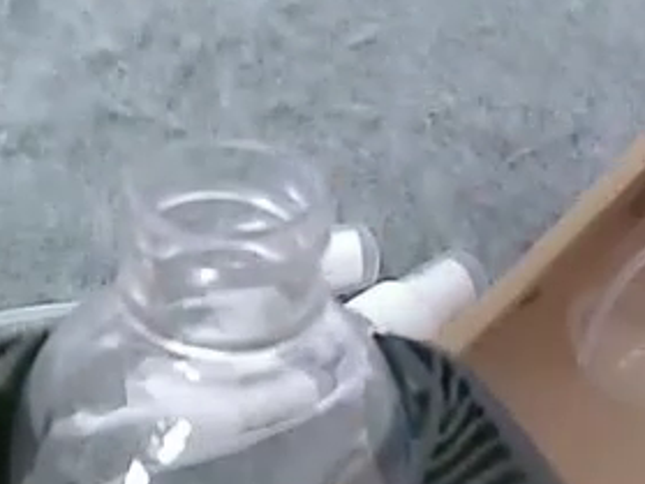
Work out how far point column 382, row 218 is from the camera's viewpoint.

0.291 meters

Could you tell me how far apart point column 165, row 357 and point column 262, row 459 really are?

0.015 meters

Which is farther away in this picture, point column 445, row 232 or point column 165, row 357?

Point column 445, row 232

